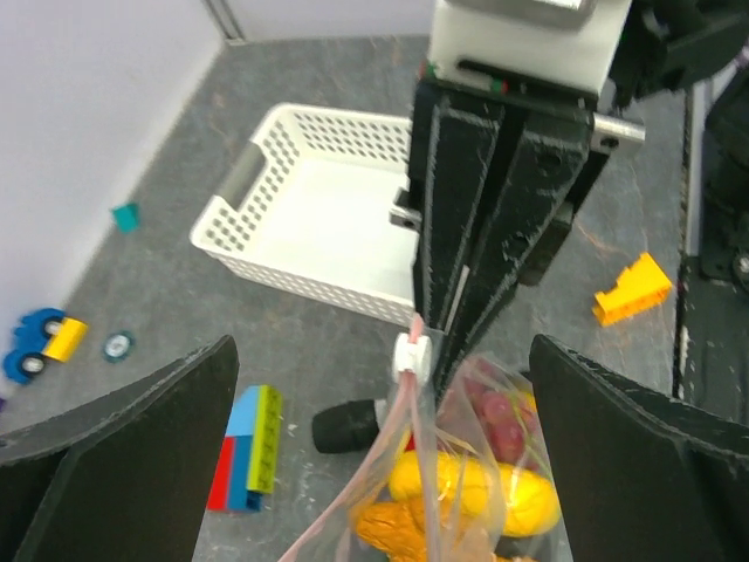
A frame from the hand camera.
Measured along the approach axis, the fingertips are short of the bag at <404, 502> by 0.024 metres.
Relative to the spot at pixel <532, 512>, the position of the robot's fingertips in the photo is higher.
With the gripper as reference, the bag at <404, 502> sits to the right.
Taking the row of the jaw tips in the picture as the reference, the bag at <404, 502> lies below it.
